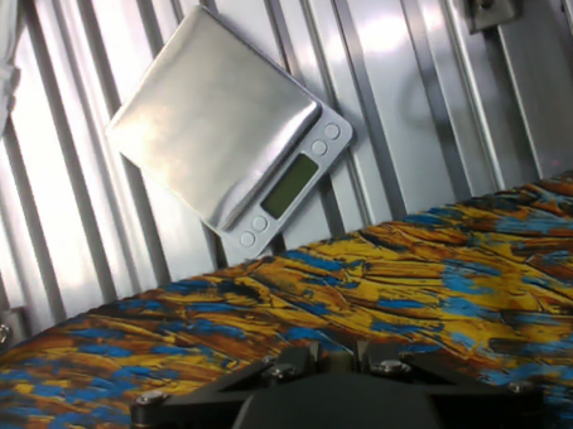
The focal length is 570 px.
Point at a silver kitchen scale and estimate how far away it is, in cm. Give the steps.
Position in the image: (224, 130)
Edge pixels: (147, 72), (303, 197)
Apparent span = √((303 − 147)² + (197 − 72)²) = 200 px
Physical span ≈ 12.2 cm
Distance = focal length × physical span ÷ apparent span = 570 × 12.2 ÷ 200 = 34.8 cm
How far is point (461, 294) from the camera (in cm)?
33.9
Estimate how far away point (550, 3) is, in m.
0.325
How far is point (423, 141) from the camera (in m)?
0.339
